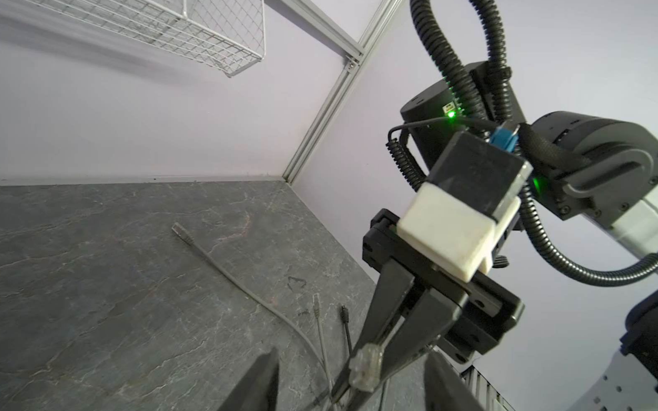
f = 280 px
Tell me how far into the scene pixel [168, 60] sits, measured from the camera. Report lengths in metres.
Roughly 0.470 metres.
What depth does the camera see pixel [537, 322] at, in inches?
Roughly 24.6 inches.
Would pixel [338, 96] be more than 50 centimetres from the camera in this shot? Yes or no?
Yes.
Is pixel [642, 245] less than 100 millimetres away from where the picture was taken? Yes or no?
No.
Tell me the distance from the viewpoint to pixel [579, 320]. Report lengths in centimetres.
Roughly 58.6 centimetres.
